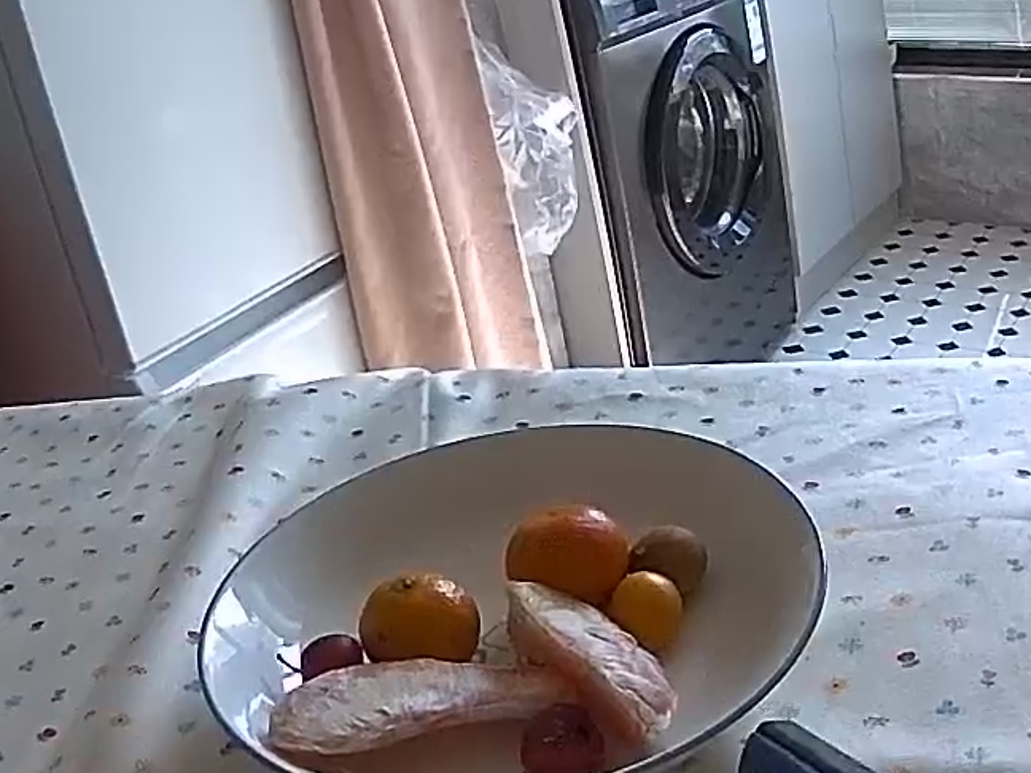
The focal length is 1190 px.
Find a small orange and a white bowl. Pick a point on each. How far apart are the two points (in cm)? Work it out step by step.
Small orange: at (576, 549), depth ≈ 39.4 cm
White bowl: at (444, 506), depth ≈ 46.4 cm
Offset in the image plane ≈ 4.1 cm
Depth offset = 46.4 - 39.4 = 7.0 cm
Distance = √(offset in the image plane² + depth offset²) = √(4.1² + 7.0²) = 8.1 cm
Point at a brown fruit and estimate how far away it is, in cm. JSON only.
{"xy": [665, 549], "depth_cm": 39.7}
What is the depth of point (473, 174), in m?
1.447
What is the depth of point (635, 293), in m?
1.854
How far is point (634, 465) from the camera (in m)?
0.444
